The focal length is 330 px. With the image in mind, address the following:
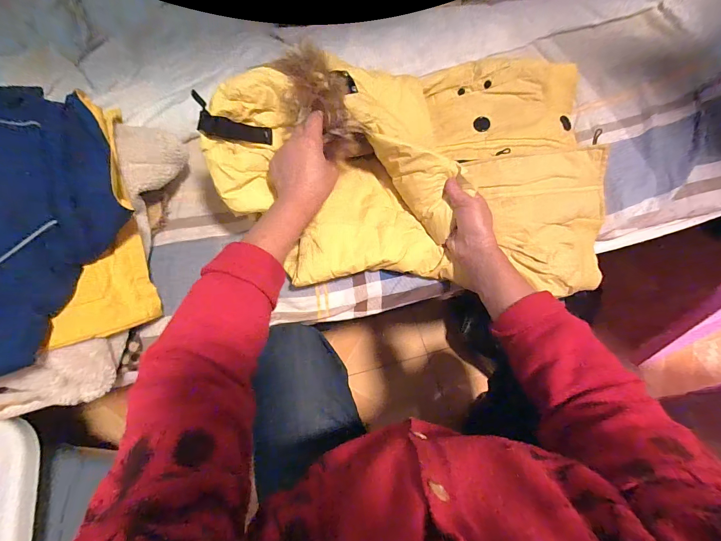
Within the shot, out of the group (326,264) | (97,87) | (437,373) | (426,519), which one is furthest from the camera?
(437,373)

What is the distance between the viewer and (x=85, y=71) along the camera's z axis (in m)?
0.665

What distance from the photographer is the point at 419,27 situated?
705 millimetres

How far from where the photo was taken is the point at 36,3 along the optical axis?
75.8 cm

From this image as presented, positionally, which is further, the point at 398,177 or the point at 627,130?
the point at 627,130

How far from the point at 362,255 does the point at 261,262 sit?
163mm

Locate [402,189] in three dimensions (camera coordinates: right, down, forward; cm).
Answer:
(6.2, -11.9, 48.8)

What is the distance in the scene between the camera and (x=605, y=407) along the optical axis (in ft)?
0.971

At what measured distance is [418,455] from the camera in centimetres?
25.6

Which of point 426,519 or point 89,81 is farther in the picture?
point 89,81

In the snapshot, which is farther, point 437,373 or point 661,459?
point 437,373

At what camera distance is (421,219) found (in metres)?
0.493

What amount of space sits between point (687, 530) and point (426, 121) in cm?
53.0

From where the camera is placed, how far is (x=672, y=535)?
0.534 feet

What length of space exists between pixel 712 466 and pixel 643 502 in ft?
0.241

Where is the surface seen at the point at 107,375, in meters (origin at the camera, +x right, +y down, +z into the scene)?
(-0.303, 0.126, 0.395)

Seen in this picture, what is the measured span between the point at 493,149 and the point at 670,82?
0.404 m

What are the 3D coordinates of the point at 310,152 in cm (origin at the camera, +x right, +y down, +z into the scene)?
(-5.9, -13.8, 38.6)

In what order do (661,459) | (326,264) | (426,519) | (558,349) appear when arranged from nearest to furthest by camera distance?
(426,519), (661,459), (558,349), (326,264)

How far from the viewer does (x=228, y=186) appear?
41.3cm

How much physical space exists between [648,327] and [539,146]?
0.573m

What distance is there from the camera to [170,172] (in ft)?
1.602

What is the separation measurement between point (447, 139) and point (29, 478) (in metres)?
0.799
